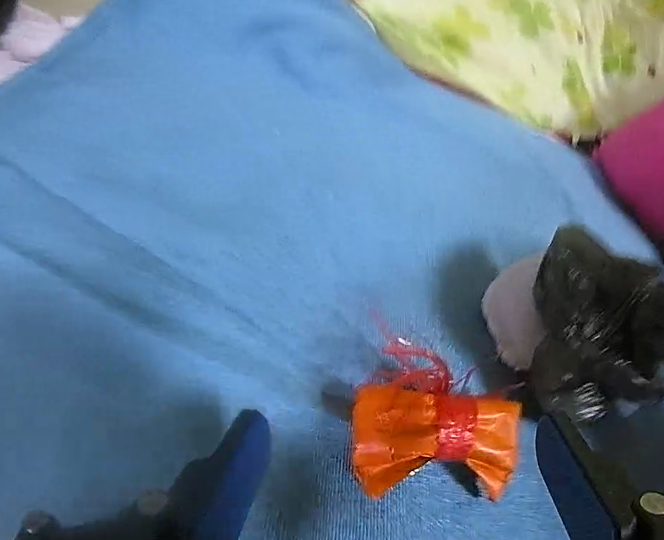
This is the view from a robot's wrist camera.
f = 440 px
straight-line distance the surface at (75, 174) to the surface at (256, 142) (centimetres) ... 12
the surface at (386, 480) depth value (centimetres) ... 15
the surface at (75, 174) farther than the surface at (80, 485) by (centimetres) ... 10
the surface at (343, 536) depth (centimetres) ... 13
camera range to the surface at (256, 142) (centimetres) ... 29
distance from the surface at (386, 480) to the surface at (80, 485) (centimetres) ... 11
